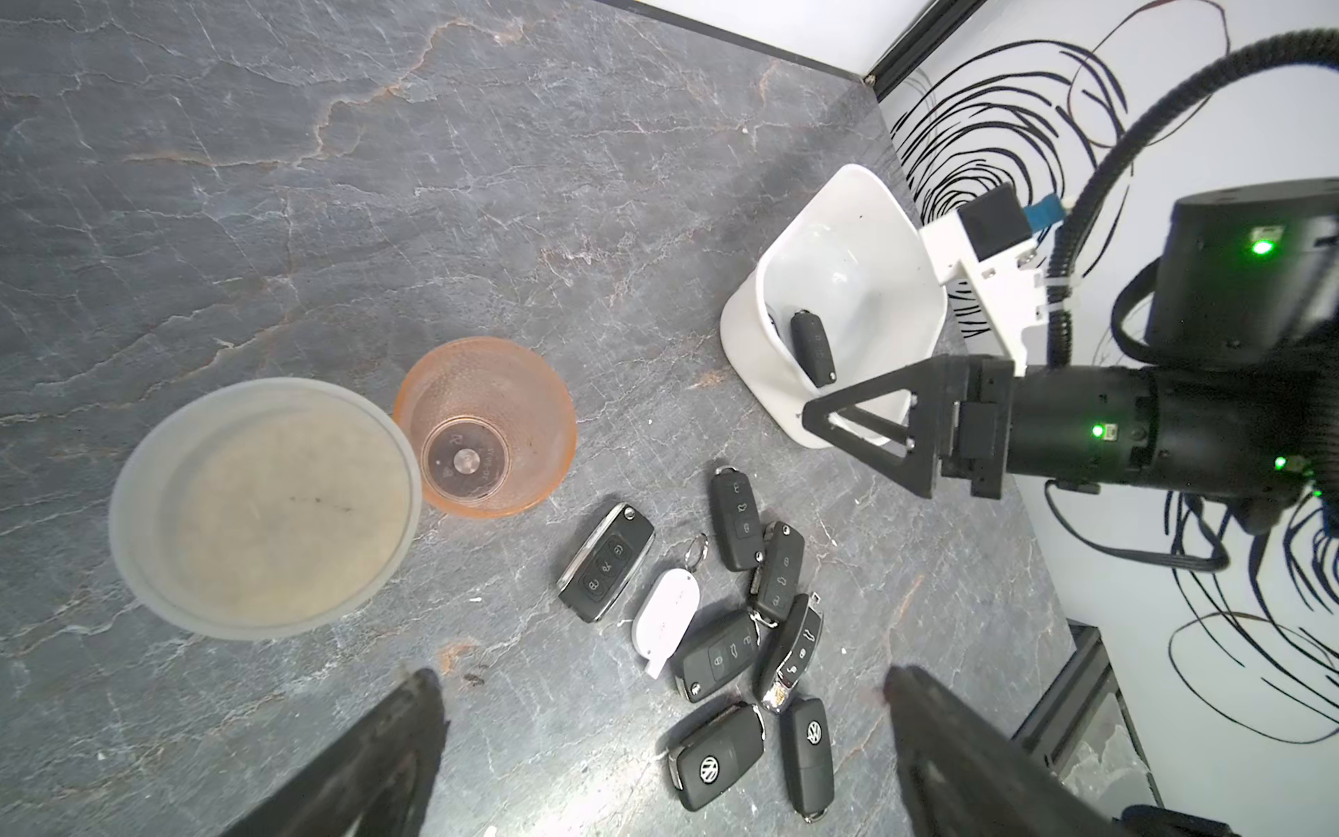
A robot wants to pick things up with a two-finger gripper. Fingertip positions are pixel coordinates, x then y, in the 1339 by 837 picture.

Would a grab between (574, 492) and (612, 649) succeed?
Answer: Yes

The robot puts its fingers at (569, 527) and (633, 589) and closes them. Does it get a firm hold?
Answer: Yes

